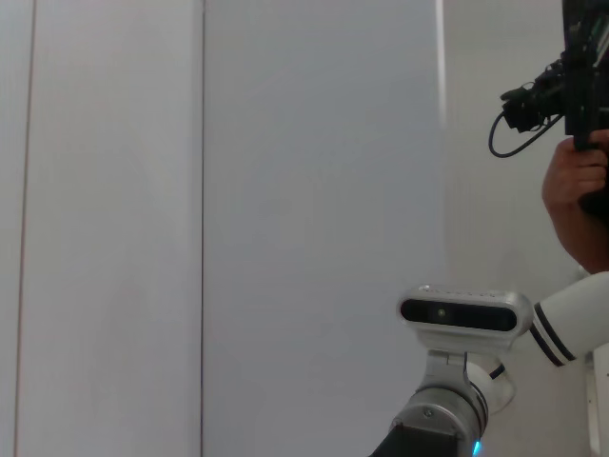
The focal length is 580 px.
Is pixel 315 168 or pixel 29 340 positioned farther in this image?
pixel 315 168

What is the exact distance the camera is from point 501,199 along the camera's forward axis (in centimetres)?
180.7

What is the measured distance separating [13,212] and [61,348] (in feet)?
0.507

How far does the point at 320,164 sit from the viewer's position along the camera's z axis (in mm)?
908

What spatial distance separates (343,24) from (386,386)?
22.16 inches

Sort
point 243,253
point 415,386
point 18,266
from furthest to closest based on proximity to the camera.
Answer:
point 243,253, point 415,386, point 18,266

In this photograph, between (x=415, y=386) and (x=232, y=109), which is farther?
(x=232, y=109)

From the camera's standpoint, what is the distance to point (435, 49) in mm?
879

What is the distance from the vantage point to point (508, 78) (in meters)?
1.842

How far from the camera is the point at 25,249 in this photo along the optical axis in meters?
0.582

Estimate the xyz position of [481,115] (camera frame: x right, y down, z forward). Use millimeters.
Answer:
(583, -368, 1852)

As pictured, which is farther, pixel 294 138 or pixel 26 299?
pixel 294 138

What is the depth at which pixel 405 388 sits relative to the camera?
821 millimetres

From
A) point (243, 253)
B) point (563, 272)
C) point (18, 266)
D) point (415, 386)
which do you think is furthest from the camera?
point (563, 272)

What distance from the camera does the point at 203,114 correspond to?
998 millimetres

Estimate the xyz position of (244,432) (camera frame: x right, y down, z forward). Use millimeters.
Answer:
(-83, 308, 890)

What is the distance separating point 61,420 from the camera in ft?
2.025

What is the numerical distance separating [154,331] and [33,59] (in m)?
0.382

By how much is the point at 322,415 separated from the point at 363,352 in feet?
0.363

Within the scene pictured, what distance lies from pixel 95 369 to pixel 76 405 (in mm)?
47

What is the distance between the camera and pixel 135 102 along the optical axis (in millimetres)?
798

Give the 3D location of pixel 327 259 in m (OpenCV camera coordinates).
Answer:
(0.045, 0.043, 0.884)

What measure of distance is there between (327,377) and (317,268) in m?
0.163
